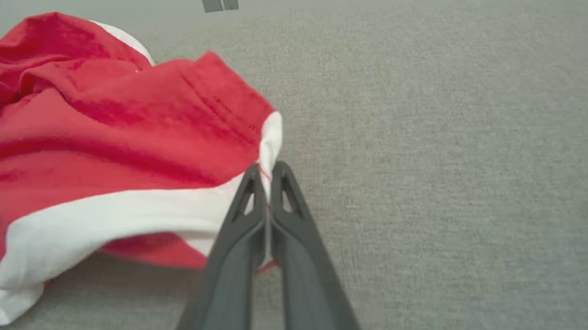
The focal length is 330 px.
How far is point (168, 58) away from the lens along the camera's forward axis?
0.29 m

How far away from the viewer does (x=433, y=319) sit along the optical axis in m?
0.14

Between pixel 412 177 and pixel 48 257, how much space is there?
17.7 cm

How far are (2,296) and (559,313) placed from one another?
0.24m

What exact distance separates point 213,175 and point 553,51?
0.27 m

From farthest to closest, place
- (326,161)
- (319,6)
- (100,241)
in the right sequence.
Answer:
(319,6)
(326,161)
(100,241)

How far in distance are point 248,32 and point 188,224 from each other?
0.800ft

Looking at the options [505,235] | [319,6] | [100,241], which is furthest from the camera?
[319,6]

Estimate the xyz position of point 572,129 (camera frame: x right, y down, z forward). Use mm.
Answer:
(157, -21, 197)

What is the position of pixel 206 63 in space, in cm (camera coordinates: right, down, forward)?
(-4.8, -5.6, 17.4)

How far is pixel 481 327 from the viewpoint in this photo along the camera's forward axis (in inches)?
5.30

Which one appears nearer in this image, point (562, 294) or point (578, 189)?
point (562, 294)

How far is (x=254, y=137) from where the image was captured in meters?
0.16

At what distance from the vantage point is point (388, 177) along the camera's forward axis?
7.15 inches

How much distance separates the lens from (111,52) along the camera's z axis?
242 millimetres

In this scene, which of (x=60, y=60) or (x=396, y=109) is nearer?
(x=396, y=109)

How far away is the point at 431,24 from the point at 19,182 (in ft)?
1.08

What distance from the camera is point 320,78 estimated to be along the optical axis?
244 mm

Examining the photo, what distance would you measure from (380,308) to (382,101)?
0.429 feet

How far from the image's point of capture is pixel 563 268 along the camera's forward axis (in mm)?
147

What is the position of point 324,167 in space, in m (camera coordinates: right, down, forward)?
(0.017, 0.001, 0.188)

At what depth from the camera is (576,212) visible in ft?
0.54

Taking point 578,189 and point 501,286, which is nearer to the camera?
point 501,286
